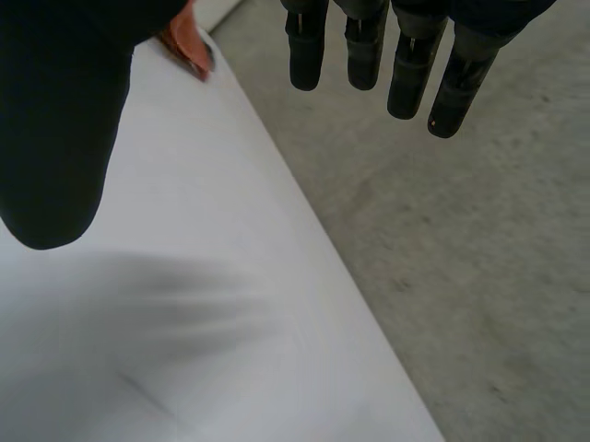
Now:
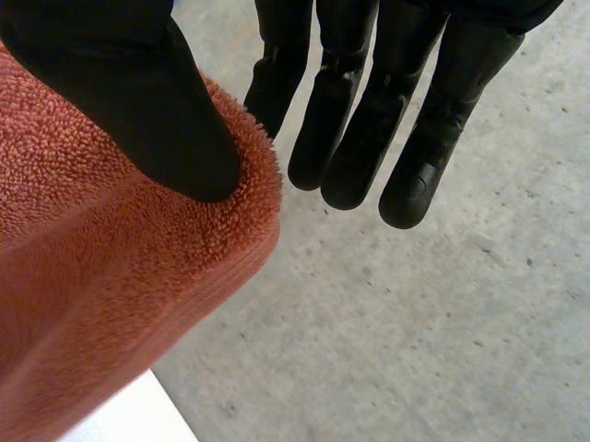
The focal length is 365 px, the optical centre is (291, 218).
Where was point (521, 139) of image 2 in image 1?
out of view
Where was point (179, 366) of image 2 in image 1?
[356, 239]
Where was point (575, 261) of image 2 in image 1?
out of view
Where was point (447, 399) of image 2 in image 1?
out of view
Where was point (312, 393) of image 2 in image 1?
[496, 285]
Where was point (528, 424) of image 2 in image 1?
out of view
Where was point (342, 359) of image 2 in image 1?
[539, 258]
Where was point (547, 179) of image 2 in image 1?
out of view
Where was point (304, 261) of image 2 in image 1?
[509, 153]
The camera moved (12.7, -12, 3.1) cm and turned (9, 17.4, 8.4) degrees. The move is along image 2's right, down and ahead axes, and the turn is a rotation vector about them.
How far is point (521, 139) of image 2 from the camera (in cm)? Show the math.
In image 1: out of view, so can't triangulate
Depth by eye ≈ 61.7 cm
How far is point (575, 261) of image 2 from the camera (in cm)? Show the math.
In image 1: out of view, so can't triangulate
Depth by eye ≈ 55.7 cm
